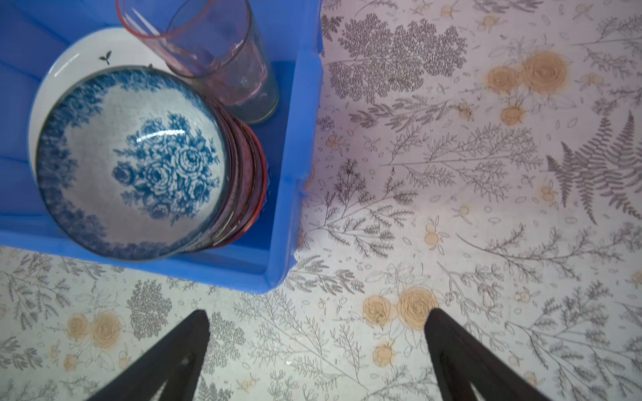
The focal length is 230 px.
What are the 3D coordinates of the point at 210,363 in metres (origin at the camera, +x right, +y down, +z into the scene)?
(-0.117, 0.173, 0.247)

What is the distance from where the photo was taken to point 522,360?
0.206 meters

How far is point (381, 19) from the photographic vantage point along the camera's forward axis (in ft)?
0.893

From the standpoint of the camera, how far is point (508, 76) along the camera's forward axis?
0.794ft

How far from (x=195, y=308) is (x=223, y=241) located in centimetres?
13.3

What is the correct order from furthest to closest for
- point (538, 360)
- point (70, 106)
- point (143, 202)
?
point (538, 360), point (143, 202), point (70, 106)

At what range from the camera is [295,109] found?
16.4 cm

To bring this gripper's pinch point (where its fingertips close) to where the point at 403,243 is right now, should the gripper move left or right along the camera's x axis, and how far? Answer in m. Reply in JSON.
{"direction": "right", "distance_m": 0.091}

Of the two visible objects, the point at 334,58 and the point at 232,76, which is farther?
the point at 334,58

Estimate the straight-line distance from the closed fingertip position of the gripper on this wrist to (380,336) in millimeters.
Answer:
168

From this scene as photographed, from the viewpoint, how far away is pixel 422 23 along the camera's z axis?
0.866ft

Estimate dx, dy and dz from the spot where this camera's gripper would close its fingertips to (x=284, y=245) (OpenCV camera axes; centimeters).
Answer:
(-2.1, -1.9, 5.7)

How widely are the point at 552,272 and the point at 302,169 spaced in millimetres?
254

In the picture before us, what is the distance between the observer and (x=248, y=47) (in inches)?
7.09

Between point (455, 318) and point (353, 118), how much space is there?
0.221m

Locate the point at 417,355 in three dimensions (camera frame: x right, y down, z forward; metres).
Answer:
(0.098, 0.146, 0.219)

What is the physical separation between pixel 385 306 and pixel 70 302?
0.383m

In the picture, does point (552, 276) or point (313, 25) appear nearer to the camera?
point (313, 25)

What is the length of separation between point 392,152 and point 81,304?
0.414 m

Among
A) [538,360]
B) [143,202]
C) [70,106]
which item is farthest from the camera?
[538,360]

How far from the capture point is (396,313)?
0.227 meters

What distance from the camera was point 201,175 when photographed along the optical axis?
0.618 ft

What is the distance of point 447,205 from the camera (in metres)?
0.233

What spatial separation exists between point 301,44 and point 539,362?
13.00 inches

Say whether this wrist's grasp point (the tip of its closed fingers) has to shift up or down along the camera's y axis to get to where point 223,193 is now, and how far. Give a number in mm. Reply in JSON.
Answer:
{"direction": "up", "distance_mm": 51}

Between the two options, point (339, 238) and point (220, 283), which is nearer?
point (220, 283)

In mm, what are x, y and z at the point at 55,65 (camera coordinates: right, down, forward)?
(-314, -145, 269)
